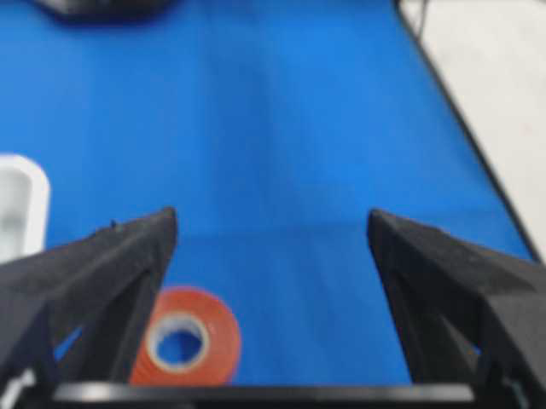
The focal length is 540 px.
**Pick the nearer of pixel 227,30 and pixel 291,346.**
pixel 291,346

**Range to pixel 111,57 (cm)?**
54.3

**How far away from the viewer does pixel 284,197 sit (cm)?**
44.7

